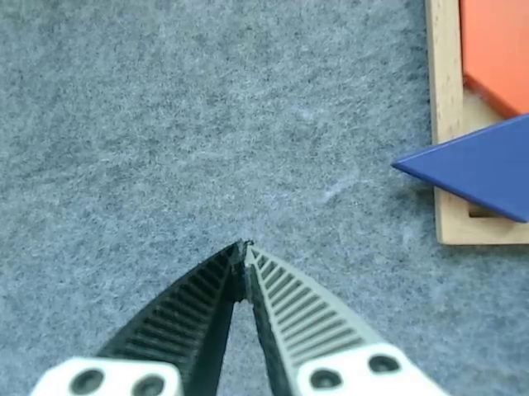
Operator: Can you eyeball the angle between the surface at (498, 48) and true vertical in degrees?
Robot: 88
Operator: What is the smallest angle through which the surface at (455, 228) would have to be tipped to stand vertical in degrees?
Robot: 89
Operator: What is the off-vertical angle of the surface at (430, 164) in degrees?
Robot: 87
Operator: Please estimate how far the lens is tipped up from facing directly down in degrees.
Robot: 12
